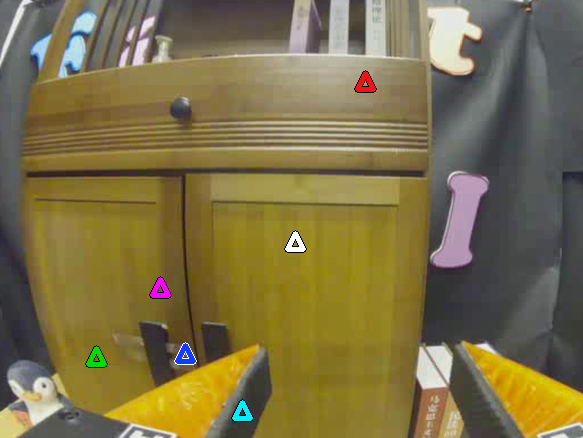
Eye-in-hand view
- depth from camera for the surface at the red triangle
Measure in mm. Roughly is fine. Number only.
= 374
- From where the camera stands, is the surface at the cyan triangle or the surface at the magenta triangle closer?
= surface at the cyan triangle
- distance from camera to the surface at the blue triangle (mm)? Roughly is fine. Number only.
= 427
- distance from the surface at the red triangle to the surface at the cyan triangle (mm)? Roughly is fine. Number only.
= 377
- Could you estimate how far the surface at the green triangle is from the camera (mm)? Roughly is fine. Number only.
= 450
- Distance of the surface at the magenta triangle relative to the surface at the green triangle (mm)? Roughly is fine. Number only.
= 196
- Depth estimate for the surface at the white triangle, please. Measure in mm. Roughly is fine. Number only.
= 394
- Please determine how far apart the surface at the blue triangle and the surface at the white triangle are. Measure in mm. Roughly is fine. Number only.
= 227
